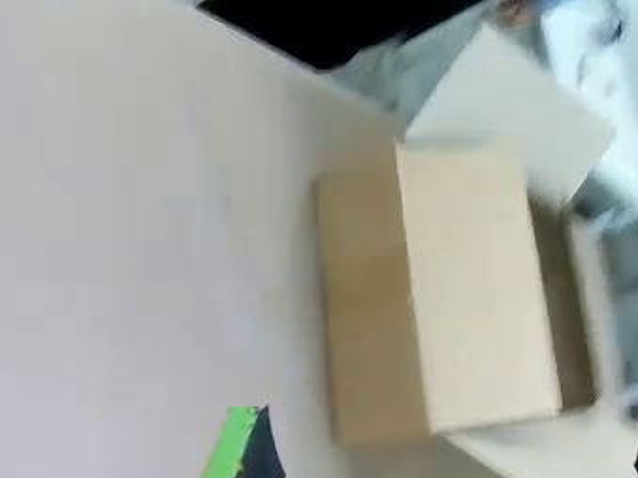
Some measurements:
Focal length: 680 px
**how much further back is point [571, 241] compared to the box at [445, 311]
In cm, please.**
22 cm.

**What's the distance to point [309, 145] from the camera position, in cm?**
64 cm.

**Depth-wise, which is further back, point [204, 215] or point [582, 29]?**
Point [582, 29].

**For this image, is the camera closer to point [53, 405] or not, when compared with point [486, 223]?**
Yep.

